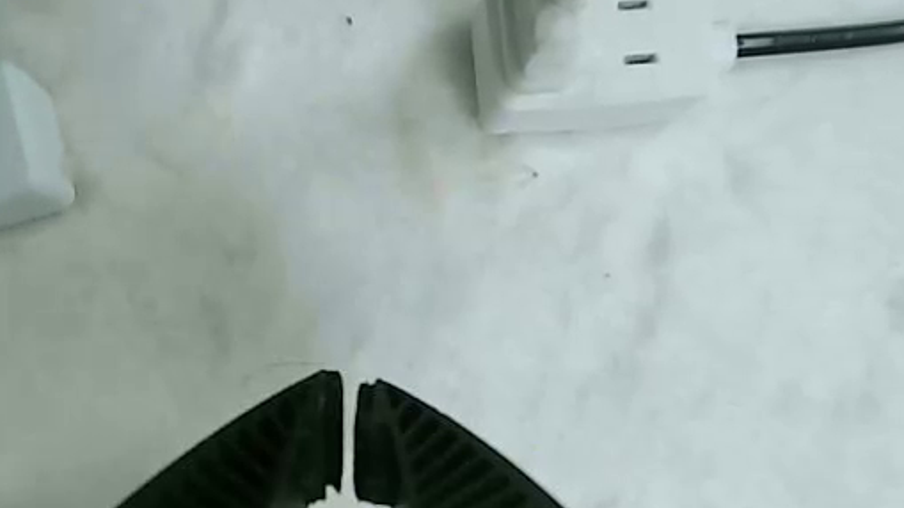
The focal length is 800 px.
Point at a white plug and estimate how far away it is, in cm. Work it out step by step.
Pixel: (551, 66)
Edge pixels: (472, 37), (717, 19)
Size in pixels = sqrt((717 - 472)^2 + (37 - 19)^2) = 246 px
Real size: about 5.3 cm
Distance from the camera = focal length * real size / size in pixels = 800 * 5.3 / 246 = 17.2 cm
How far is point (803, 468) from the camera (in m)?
0.174
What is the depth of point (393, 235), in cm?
18.0
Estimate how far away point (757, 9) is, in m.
0.185
